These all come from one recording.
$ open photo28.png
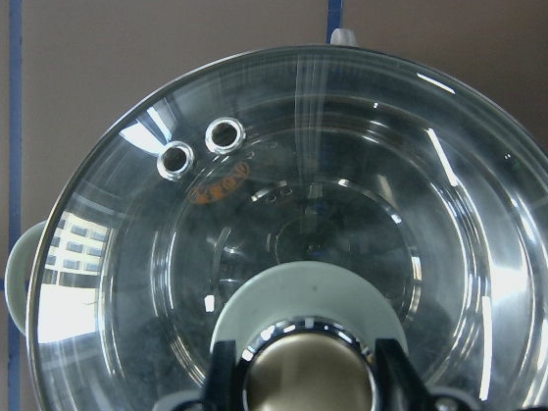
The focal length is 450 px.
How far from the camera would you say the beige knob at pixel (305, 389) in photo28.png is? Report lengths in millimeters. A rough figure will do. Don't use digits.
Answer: one hundred thirty-three millimetres
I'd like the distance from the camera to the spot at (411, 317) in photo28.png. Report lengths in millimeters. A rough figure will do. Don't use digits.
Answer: two hundred thirty-one millimetres
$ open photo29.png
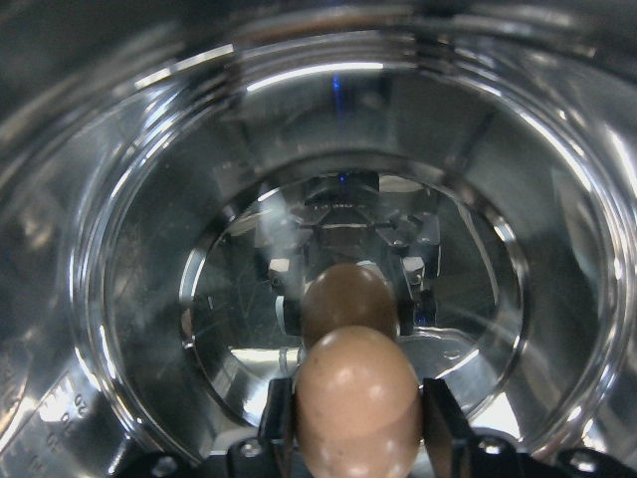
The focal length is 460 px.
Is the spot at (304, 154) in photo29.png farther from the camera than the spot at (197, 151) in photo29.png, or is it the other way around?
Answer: the spot at (304, 154) in photo29.png
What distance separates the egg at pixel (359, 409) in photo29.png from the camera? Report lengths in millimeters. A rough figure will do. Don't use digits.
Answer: one hundred eighty-six millimetres
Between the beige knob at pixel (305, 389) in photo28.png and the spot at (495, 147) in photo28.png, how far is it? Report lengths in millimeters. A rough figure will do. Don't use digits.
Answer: one hundred twenty-seven millimetres
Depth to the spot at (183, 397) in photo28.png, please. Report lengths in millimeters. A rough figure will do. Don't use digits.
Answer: one hundred seventeen millimetres
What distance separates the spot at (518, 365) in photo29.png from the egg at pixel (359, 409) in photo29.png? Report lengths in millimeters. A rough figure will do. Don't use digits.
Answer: sixty-six millimetres
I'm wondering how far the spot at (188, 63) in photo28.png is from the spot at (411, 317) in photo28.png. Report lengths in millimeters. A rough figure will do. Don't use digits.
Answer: two hundred thirty-one millimetres
